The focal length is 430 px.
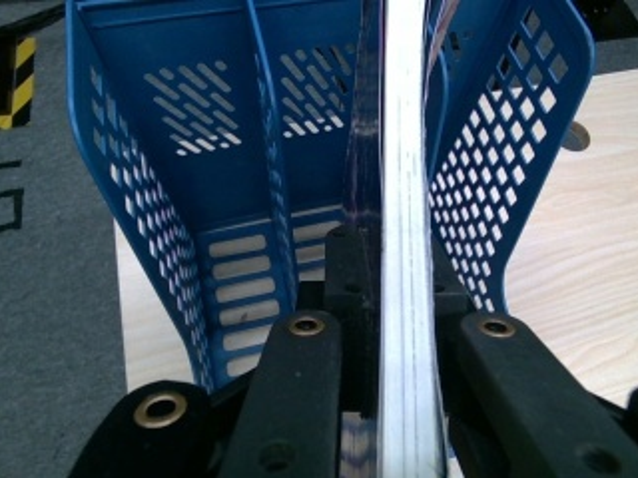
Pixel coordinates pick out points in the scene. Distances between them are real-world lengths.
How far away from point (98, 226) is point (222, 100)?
3.175ft

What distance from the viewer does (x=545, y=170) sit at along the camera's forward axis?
265mm

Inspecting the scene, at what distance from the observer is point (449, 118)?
1.199 feet

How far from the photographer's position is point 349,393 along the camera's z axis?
0.269ft

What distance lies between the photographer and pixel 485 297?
1.235 ft

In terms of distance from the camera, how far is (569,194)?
1.638 ft

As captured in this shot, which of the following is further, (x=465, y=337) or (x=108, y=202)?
(x=108, y=202)

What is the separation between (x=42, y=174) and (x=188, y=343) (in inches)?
43.28

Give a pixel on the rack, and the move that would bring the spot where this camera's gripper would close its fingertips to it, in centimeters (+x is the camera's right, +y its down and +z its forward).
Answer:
(178, 180), offset (-13.2, -5.5, 25.0)

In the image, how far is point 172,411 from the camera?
6.4 cm

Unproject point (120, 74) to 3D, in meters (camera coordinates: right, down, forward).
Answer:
(-0.114, -0.095, 0.253)

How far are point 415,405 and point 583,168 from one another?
0.560 meters

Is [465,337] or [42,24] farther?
[42,24]

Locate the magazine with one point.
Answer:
(403, 200)

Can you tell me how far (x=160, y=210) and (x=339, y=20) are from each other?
17.3cm

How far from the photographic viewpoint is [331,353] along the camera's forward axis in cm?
6.8

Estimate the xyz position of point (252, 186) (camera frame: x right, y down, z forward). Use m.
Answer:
(-0.061, -0.049, 0.402)

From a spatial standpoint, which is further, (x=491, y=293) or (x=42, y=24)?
(x=42, y=24)

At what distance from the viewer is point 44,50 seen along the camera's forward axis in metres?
1.339
